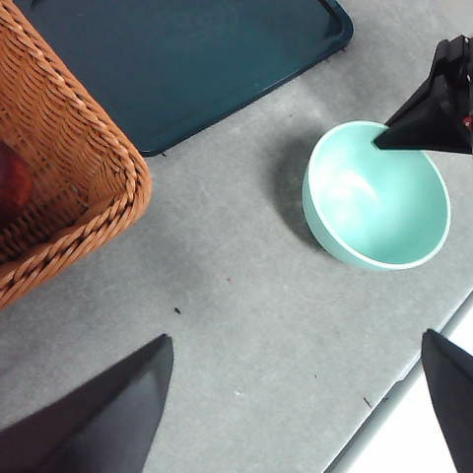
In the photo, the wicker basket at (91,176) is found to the left of the gripper.
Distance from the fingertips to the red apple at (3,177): 21.7 centimeters.
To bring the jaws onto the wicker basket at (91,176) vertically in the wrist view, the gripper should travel 0.5 centimeters up.
